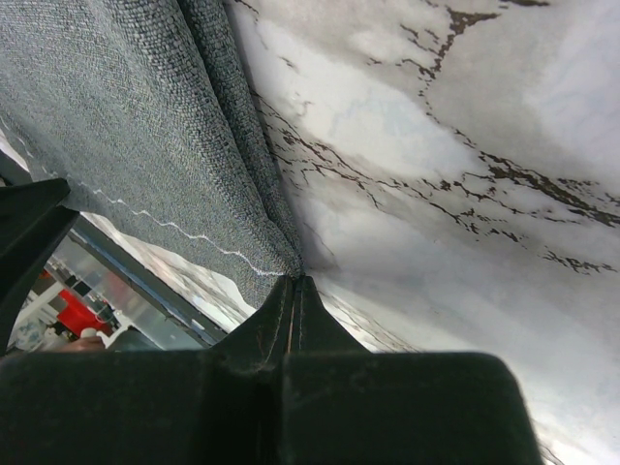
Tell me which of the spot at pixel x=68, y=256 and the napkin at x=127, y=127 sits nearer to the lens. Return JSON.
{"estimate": "napkin at x=127, y=127"}
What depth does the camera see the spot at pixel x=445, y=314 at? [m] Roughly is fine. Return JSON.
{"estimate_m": 0.12}
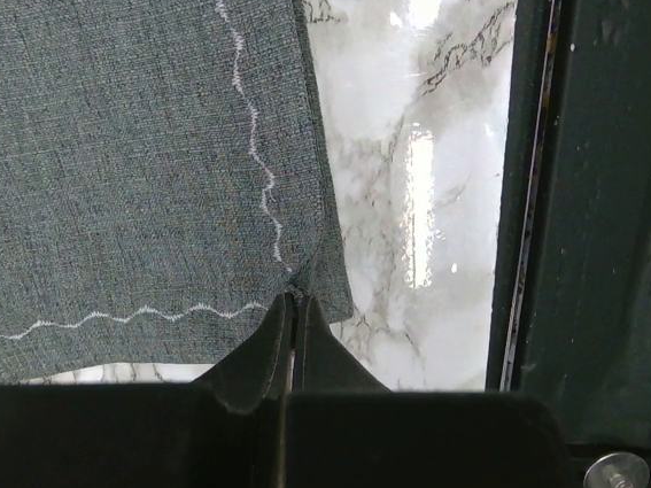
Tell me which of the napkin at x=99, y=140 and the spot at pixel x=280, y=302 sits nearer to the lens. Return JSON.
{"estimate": "spot at pixel x=280, y=302"}
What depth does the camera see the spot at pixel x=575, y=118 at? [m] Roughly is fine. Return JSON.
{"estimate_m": 0.17}
